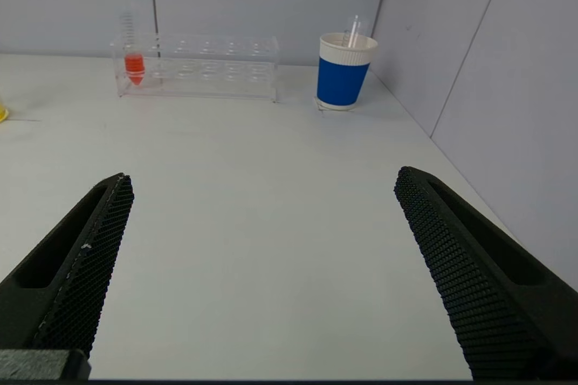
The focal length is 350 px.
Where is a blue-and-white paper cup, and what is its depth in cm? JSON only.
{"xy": [343, 61], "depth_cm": 45.8}
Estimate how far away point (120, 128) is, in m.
0.443
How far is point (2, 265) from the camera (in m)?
0.266
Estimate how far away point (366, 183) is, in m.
0.369
